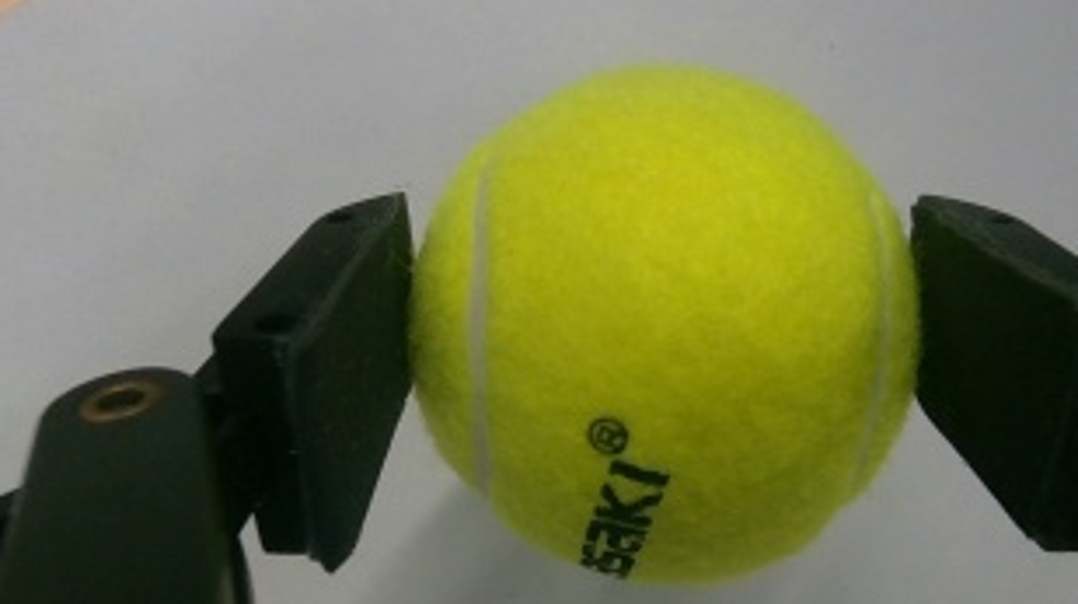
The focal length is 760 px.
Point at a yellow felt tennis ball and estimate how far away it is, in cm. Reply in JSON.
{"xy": [664, 308], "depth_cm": 8.3}
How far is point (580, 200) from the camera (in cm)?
8.7
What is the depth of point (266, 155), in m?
0.189
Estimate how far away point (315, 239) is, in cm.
9.6
